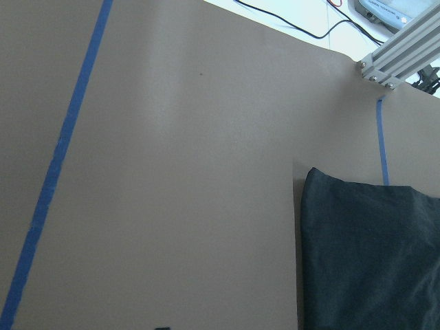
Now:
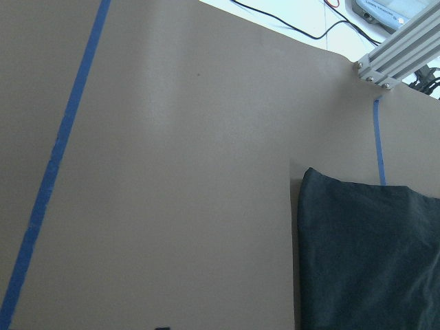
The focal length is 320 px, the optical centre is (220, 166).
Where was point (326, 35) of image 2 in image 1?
[328, 34]
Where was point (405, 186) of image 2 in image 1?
[409, 186]
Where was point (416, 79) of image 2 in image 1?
[419, 79]
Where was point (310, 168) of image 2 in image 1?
[313, 168]
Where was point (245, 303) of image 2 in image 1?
[248, 304]
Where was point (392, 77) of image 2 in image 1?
[396, 76]
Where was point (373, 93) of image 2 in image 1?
[377, 92]
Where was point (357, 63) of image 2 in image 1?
[361, 63]
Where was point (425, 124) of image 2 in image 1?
[429, 123]
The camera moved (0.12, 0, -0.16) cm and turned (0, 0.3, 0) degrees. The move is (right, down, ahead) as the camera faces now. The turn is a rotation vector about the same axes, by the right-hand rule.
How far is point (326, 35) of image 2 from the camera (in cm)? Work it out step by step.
Match in image 1: (328, 34)
Lens distortion: small
With the camera's turn undone = (328, 34) rotated by (0, -0.3, 0) degrees = (326, 34)
Shift in y = 34 - 35 = -1 px, too small to triangulate
Depth: about 67.3 cm
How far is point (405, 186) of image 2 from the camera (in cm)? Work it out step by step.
Match in image 1: (409, 186)
Lens distortion: small
With the camera's turn undone = (409, 186) rotated by (0, -0.3, 0) degrees = (407, 186)
Shift in x = 407 - 405 = 2 px, too small to triangulate
Depth: about 44.5 cm
